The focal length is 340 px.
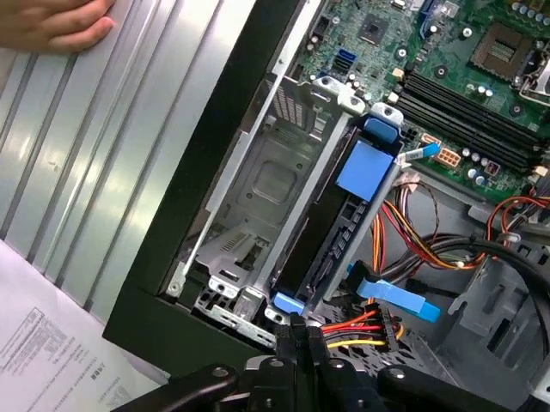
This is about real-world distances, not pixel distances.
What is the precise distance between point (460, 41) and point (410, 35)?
0.146 ft

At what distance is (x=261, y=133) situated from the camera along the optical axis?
13.23 inches

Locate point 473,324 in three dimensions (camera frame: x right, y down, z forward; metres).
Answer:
(0.165, 0.094, 0.279)

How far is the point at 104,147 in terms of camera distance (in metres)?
0.351

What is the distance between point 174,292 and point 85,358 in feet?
0.874

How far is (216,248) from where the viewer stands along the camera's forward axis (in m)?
0.232

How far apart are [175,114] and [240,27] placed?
10.6 cm

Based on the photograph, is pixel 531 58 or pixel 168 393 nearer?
pixel 168 393

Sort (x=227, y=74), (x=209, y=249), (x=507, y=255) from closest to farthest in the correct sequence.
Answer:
(x=227, y=74), (x=209, y=249), (x=507, y=255)

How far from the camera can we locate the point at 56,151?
0.354 m

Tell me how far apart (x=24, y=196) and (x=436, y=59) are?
0.434 m

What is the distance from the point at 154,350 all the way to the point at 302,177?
0.685 ft

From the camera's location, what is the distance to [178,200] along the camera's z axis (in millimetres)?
172

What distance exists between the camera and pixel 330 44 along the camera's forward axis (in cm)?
31.0

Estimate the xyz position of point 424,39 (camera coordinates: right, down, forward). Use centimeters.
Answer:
(13.4, -15.4, 30.3)

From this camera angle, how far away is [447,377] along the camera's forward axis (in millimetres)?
245

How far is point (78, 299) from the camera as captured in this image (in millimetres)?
367

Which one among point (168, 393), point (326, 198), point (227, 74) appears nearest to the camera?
point (168, 393)

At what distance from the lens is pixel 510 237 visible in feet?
0.924

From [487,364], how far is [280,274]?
19.7cm

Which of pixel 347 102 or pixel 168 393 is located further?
pixel 347 102

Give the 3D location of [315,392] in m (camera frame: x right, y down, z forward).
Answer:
(0.013, 0.060, 0.110)

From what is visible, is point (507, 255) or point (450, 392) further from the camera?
point (507, 255)
